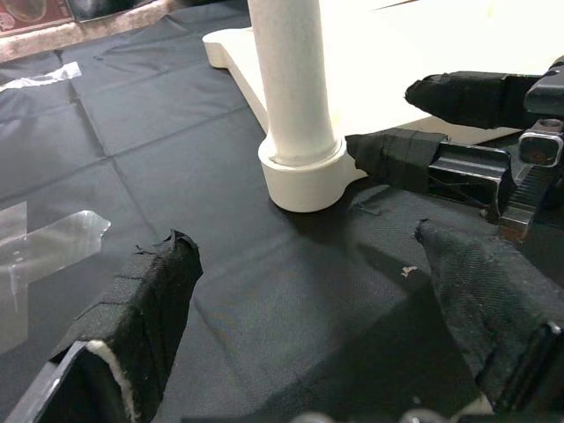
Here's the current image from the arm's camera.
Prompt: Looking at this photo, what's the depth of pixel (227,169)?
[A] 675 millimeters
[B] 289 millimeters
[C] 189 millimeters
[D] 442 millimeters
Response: [B]

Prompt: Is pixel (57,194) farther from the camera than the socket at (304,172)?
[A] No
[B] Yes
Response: [B]

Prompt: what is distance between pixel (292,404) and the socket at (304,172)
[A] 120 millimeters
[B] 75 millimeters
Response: [A]

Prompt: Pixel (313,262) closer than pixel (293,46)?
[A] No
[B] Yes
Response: [A]

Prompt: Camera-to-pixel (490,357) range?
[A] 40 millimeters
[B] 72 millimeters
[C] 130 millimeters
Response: [B]

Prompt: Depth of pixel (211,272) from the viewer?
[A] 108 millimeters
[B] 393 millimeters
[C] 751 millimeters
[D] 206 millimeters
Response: [D]

